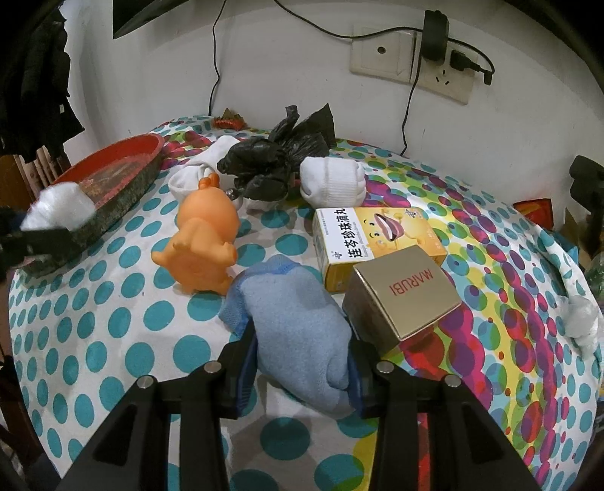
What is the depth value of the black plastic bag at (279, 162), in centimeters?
15.2

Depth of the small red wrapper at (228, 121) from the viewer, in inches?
14.5

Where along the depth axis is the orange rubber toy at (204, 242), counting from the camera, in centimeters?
12.0

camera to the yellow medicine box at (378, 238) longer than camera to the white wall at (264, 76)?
No

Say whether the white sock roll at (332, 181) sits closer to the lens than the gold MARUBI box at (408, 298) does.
No

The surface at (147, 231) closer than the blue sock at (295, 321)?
No

